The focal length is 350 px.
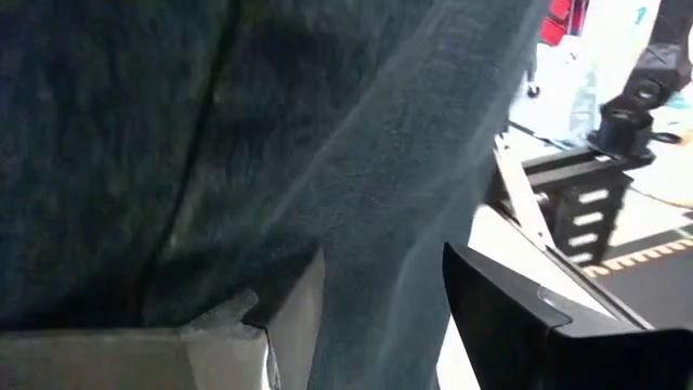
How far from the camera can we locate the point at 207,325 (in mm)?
58

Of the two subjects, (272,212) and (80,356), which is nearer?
(80,356)

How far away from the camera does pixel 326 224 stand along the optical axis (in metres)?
0.106

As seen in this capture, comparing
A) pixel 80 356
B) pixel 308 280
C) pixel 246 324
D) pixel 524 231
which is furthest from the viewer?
pixel 524 231

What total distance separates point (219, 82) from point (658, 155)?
0.746m

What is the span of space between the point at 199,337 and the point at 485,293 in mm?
61

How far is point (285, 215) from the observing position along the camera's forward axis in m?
0.100

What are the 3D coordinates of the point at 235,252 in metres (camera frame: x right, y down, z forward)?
(-0.031, 0.015, 0.096)

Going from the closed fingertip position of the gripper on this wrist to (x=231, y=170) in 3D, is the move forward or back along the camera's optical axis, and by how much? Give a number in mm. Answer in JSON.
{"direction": "back", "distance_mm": 23}

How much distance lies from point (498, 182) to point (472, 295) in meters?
0.481

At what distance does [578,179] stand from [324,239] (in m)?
0.596

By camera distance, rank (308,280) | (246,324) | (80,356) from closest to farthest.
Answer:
(80,356)
(246,324)
(308,280)

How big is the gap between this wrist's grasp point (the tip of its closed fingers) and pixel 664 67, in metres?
0.605

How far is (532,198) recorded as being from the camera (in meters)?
0.477

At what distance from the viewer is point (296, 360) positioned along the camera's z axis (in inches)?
3.00

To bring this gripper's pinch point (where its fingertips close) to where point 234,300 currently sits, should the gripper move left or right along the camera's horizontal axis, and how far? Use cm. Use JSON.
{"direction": "left", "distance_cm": 3.3}

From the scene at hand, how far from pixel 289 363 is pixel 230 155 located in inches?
1.93

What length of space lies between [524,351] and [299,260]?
0.054m

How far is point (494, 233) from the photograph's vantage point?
483 millimetres

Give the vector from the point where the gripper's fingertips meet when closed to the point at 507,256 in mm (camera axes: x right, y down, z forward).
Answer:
(188, 54, 330)

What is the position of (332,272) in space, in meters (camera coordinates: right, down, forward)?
(-0.005, 0.024, 0.112)

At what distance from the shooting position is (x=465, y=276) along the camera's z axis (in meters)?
0.088

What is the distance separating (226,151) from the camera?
8.4 cm

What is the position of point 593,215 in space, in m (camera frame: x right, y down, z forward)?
(0.419, 0.029, 0.597)

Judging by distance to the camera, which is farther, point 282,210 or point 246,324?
point 282,210

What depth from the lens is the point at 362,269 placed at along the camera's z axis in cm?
11.6

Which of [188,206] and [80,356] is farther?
[188,206]
